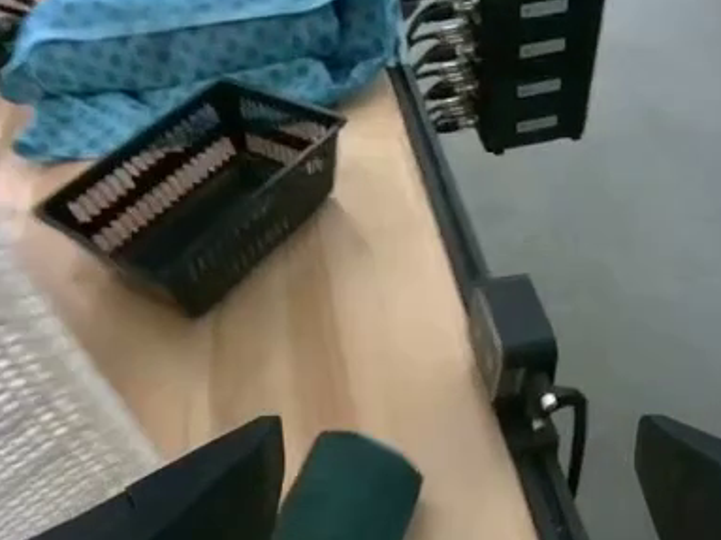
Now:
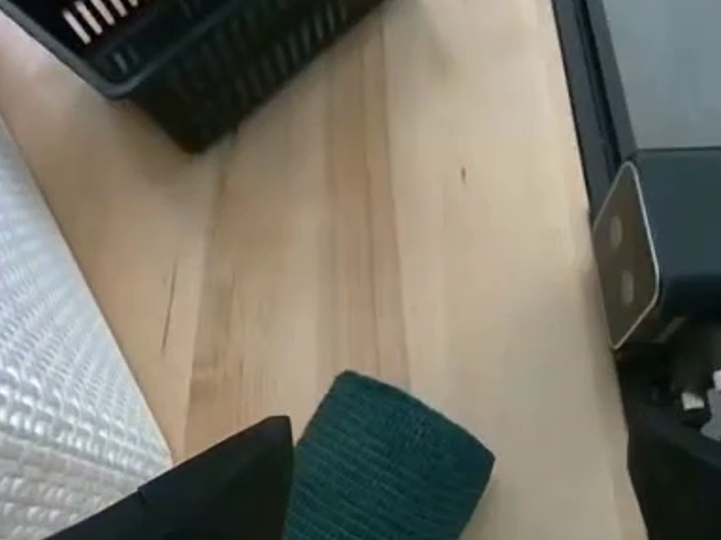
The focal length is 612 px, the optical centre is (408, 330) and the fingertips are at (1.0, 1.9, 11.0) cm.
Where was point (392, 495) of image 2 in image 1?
[360, 494]
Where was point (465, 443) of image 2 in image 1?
[404, 464]
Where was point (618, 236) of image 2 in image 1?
[479, 331]
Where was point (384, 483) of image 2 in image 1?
[354, 487]
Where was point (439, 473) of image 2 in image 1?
[388, 480]
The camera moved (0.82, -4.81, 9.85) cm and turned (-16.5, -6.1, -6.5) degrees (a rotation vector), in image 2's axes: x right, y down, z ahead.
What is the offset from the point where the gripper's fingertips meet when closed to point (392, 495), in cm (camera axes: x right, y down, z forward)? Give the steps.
Match in image 1: (360, 494)
Lens distortion: small
Corrected for the turn = (360, 494) rotated by (16.5, 6.1, 6.5) degrees = (418, 311)
Disparity in y = 311 - 495 = -184 px
Pixels from centre = 311 - 330 = -19 px
Depth = (focal length · move down - pixels from centre · move ahead) / disparity = (612 · (-4.81) - (-19) · 9.85) / (-184) = (-2943.72 - (-187.15)) / (-184) = -2756.57 / (-184) = 15.0 cm
Right of the camera = (x - centre x) · depth / focal length = (392 - 408) · 15.0 / 612 = -0.4 cm
Down from the camera = (y - centre y) · depth / focal length = (495 - 330) · 15.0 / 612 = 4.0 cm
From the fingertips = (right, down, depth) - fingertips = (-0.4, 4.0, 15.0) - (1.0, 1.9, 11.0) = (-1.4, 2.1, 4.0) cm
Would closing now pinch that exact spot? no
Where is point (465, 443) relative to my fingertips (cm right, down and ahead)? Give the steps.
Match in image 1: (404, 464)
Lens distortion: small
Corrected for the turn = (404, 464) rotated by (16.5, 6.1, 6.5) degrees = (464, 288)
Disparity in y = 288 - 443 = -155 px
Pixels from centre = 288 - 330 = -42 px
Depth = (focal length · move down - pixels from centre · move ahead) / disparity = (612 · (-4.81) - (-42) · 9.85) / (-155) = (-2943.72 - (-413.7)) / (-155) = -2530.02 / (-155) = 16.3 cm
Right of the camera = (x - centre x) · depth / focal length = (465 - 408) · 16.3 / 612 = 1.5 cm
Down from the camera = (y - centre y) · depth / focal length = (443 - 330) · 16.3 / 612 = 3.0 cm
From the fingertips = (right, down, depth) - fingertips = (1.5, 3.0, 16.3) - (1.0, 1.9, 11.0) = (0.5, 1.1, 5.3) cm
Would closing now pinch that exact spot? no
